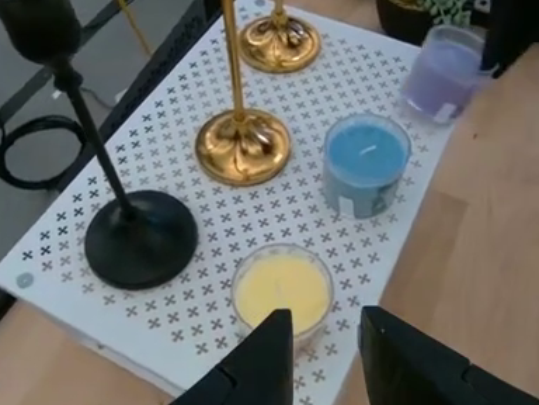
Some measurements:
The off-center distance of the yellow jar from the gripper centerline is 9 millimeters to the left.
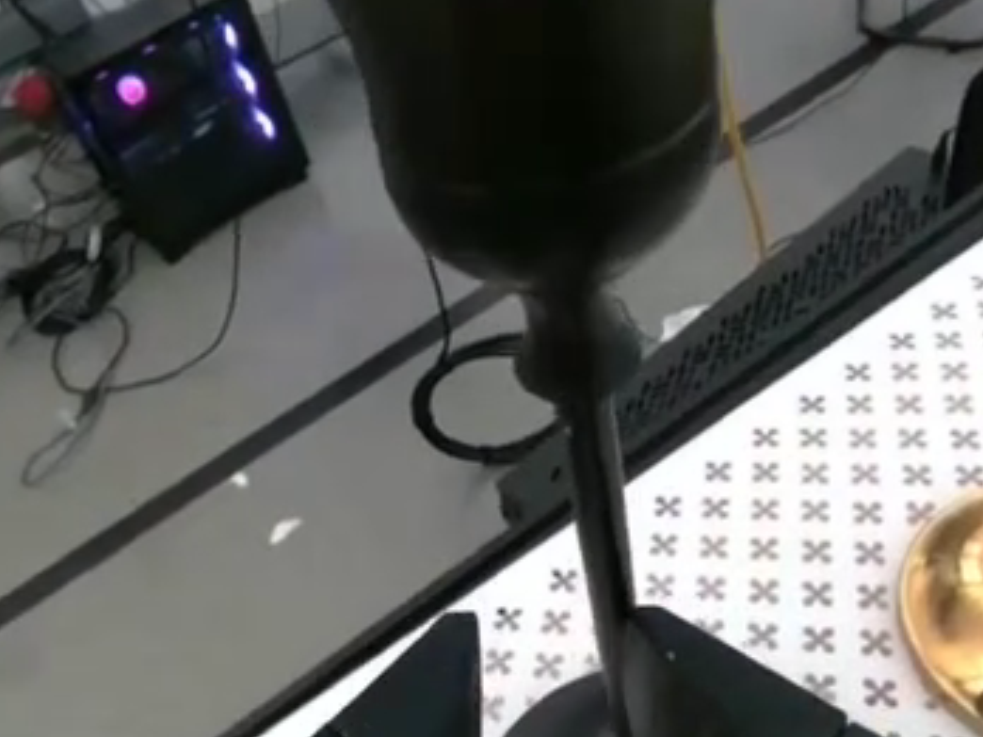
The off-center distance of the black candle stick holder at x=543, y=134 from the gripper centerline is 4 millimeters to the left.
